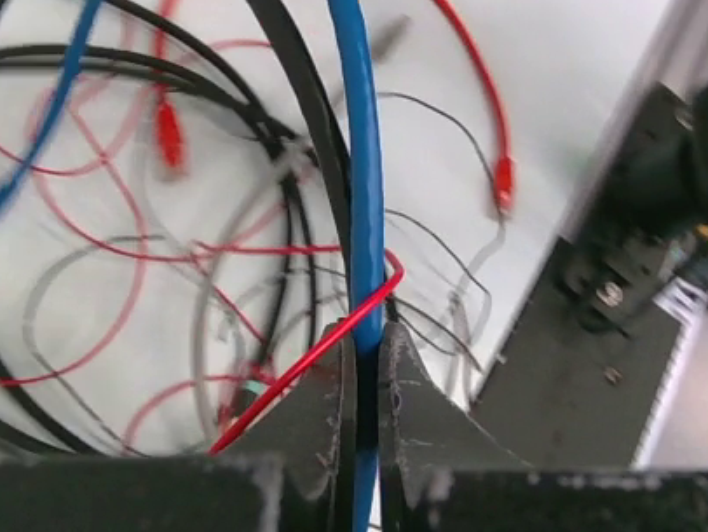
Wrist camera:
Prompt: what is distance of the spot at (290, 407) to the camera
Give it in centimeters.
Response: Around 9.8 centimeters.

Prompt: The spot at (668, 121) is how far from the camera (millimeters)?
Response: 513 millimeters from the camera.

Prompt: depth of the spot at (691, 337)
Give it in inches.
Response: I'd say 18.9 inches.

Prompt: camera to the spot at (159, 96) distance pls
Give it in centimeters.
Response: The depth is 38.2 centimeters.

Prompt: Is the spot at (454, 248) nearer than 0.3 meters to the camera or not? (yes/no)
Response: no

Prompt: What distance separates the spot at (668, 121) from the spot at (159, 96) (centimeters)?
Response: It comes to 37.5 centimeters.

